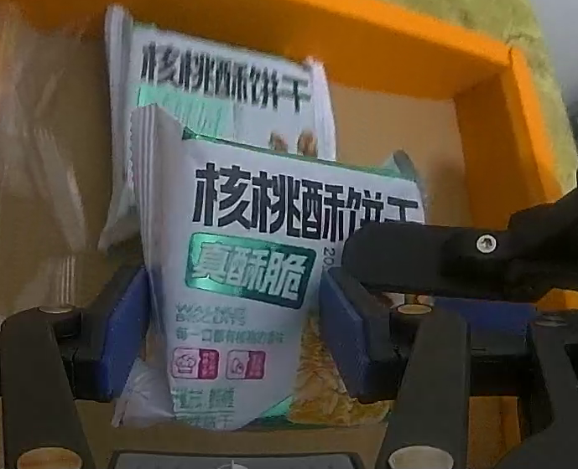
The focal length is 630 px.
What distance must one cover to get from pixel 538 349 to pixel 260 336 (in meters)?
0.078

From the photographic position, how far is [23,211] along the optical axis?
0.210m

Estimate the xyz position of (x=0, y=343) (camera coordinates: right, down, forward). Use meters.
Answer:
(-0.043, 0.018, 0.087)

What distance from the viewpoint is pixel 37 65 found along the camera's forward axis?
0.217 m

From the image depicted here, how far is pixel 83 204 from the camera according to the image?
22.1cm

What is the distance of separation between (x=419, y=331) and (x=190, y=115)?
155 mm

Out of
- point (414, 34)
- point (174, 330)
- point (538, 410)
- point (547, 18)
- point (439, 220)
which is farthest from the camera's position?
point (547, 18)

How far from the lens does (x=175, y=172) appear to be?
0.145 m

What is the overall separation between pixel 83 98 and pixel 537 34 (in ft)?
1.176

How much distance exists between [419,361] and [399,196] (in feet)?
0.316

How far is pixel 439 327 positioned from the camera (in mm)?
95

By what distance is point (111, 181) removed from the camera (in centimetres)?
22.7

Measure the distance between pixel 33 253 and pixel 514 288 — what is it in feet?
0.518

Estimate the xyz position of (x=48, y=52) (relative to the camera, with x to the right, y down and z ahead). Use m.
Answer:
(-0.093, -0.069, 0.223)

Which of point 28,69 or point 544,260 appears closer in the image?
point 544,260

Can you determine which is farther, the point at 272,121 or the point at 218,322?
the point at 272,121

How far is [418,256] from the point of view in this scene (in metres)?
0.162

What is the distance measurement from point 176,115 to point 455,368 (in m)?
0.167

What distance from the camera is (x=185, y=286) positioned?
0.470 feet

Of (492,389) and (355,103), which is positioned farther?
(355,103)

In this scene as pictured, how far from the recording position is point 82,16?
0.767 feet

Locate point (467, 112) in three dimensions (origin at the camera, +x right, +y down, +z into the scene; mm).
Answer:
(103, -67, 344)

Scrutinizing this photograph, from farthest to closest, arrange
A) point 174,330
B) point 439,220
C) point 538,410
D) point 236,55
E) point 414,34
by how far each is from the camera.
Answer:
point 439,220 > point 414,34 > point 236,55 > point 174,330 > point 538,410
